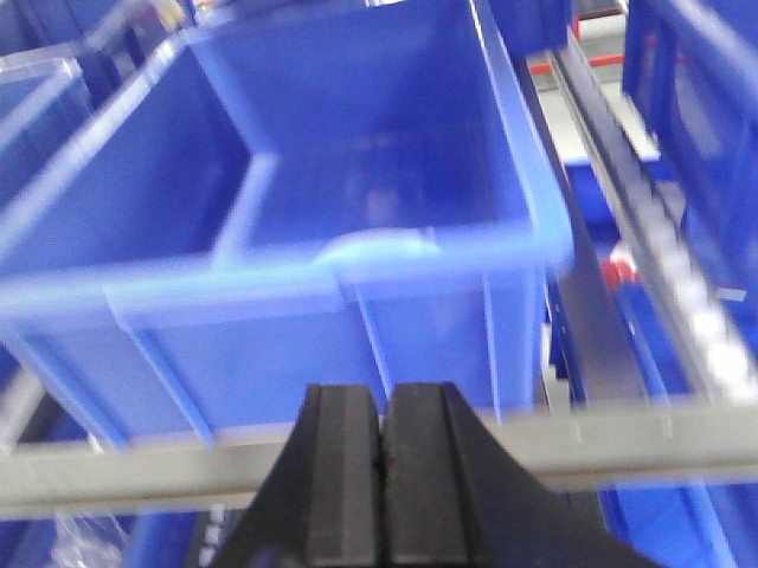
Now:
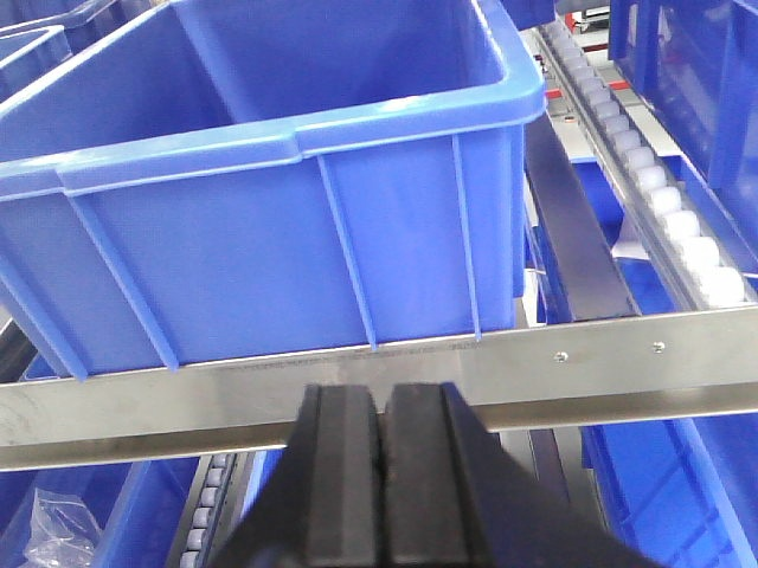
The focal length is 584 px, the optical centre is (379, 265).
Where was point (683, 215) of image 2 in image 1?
[691, 289]
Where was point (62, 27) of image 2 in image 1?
[79, 66]
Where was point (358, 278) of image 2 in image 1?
[389, 383]
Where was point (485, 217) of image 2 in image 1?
[509, 336]
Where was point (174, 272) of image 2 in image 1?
[219, 377]
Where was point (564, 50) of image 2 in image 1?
[574, 72]
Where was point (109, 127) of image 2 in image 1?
[138, 192]
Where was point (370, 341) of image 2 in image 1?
hidden
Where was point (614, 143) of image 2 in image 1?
[624, 194]
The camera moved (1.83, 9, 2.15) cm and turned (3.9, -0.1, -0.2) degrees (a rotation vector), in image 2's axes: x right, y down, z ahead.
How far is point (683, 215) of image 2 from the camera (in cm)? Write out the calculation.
In image 1: (691, 289)
Lens distortion: small
Without the rotation = (691, 289) rotated by (-3.9, 0.1, 0.2) degrees = (694, 330)
Disparity in y = 330 - 215 = 115 px
Pixels from centre = 330 - 265 = 65 px
Depth = (focal length · move down - pixels from centre · move ahead) / disparity = (584 · 9 - 65 · 2.15) / 115 = (5256 - 139.75) / 115 = 5116.25 / 115 = 44.5 cm
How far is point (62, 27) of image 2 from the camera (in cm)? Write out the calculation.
In image 1: (79, 66)
Lens distortion: small
Without the rotation = (79, 66) rotated by (-3.9, 0.1, 0.2) degrees = (87, 109)
Disparity in y = 109 - 27 = 82 px
Pixels from centre = 109 - 265 = -156 px
Depth = (focal length · move down - pixels from centre · move ahead) / disparity = (584 · 9 - (-156) · 2.15) / 82 = (5256 - (-335.4)) / 82 = 5591.4 / 82 = 68.2 cm
